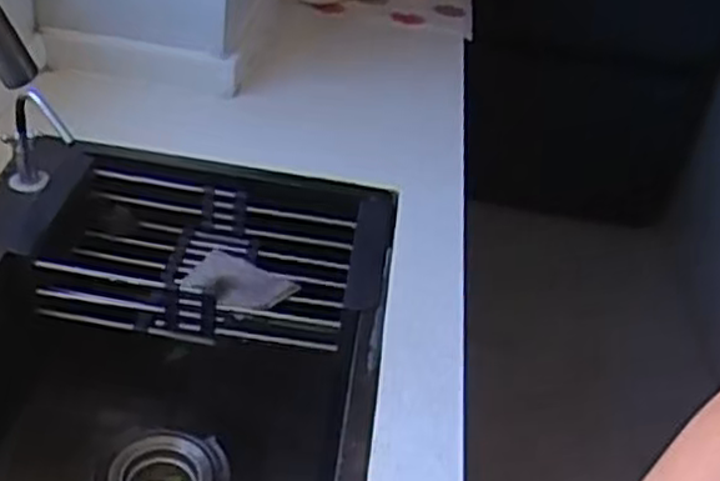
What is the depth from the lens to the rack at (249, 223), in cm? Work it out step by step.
Edges: (48, 236), (384, 276)
Actual size across the line of sight ≈ 37.4 cm
Size in pixels = √((384 - 48)² + (276 - 236)²) = 338 px
Focal length ≈ 860 px
Depth = focal length · actual size / size in pixels = 860 · 37.4 / 338 = 95.2 cm
